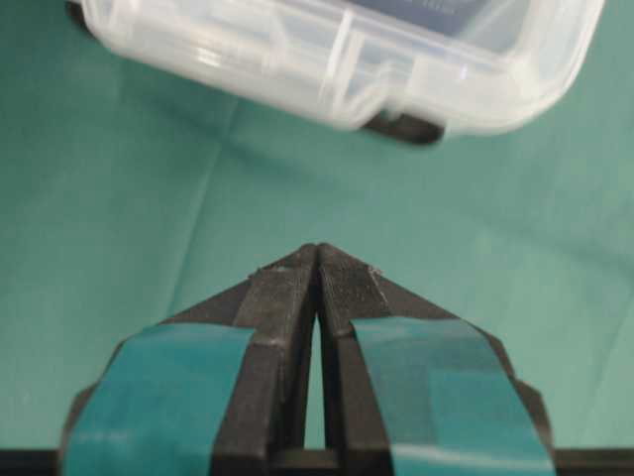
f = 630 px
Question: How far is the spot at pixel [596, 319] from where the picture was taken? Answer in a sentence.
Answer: The estimated depth of the spot at pixel [596, 319] from the camera is 35.7cm.

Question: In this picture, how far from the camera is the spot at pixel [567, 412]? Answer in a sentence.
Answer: The distance from the camera to the spot at pixel [567, 412] is 36.1cm.

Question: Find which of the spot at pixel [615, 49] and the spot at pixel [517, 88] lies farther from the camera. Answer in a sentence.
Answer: Given the spot at pixel [615, 49] and the spot at pixel [517, 88], the farther one from the lens is the spot at pixel [615, 49].

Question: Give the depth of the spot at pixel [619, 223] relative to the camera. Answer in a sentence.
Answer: The spot at pixel [619, 223] sits 35.3cm from the camera.

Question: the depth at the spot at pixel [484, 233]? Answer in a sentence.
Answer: The spot at pixel [484, 233] is at a depth of 35.5cm.

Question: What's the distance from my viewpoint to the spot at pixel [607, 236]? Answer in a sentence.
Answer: From the lens, the spot at pixel [607, 236] is about 35.4cm away.

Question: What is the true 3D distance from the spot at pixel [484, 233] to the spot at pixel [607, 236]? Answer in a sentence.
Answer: The distance of the spot at pixel [484, 233] from the spot at pixel [607, 236] is about 6.9cm.

